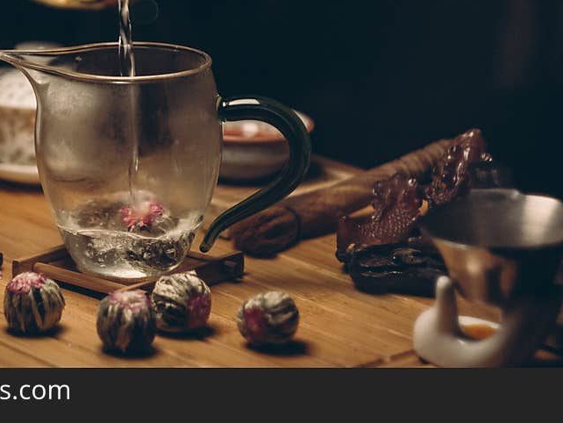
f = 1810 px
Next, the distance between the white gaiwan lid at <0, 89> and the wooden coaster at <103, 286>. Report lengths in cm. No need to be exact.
19 cm

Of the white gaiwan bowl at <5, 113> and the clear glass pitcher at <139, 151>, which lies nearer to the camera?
the clear glass pitcher

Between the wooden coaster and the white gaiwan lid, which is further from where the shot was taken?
the white gaiwan lid

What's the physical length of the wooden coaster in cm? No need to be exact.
10 cm

